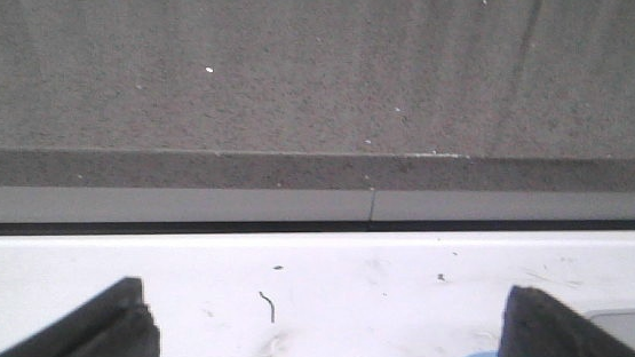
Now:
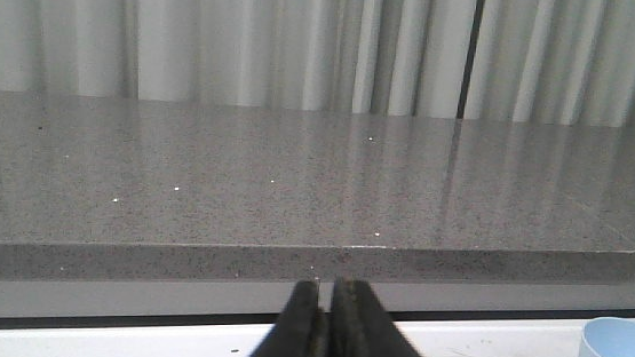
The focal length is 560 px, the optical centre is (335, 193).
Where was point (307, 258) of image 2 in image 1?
[361, 167]
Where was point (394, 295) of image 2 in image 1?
[459, 205]
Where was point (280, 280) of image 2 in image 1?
[329, 190]
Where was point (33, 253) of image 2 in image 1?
[46, 159]
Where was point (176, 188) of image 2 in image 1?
[209, 69]
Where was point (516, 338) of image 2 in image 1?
[606, 259]
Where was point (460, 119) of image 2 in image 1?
out of view
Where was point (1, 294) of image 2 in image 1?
[20, 201]
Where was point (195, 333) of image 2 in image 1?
[235, 246]
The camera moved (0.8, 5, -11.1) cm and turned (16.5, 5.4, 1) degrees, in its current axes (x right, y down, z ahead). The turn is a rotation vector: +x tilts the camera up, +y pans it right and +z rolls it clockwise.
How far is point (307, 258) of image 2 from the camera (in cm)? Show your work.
Same point in image 1: (361, 167)
Lens distortion: small
Corrected for the turn = (361, 167) rotated by (-16.5, -5.4, -1) degrees = (309, 331)
Shift in y = 331 − 258 = 73 px
Pixels from centre = 331 − 193 = 138 px
Depth = (focal length × move down − pixels from centre × move ahead) / shift = (560 × 5 − 138 × (-11.1)) / 73 = (2800 − (-1531.8)) / 73 = 4331.8 / 73 = 59.3 cm
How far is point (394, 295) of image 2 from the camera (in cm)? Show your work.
Same point in image 1: (459, 205)
Lens distortion: small
Corrected for the turn = (459, 205) rotated by (-16.5, -5.4, -1) degrees = (411, 369)
Shift in y = 369 − 295 = 74 px
Pixels from centre = 369 − 193 = 176 px
Depth = (focal length × move down − pixels from centre × move ahead) / shift = (560 × 5 − 176 × (-11.1)) / 74 = (2800 − (-1953.6)) / 74 = 4753.6 / 74 = 64.2 cm
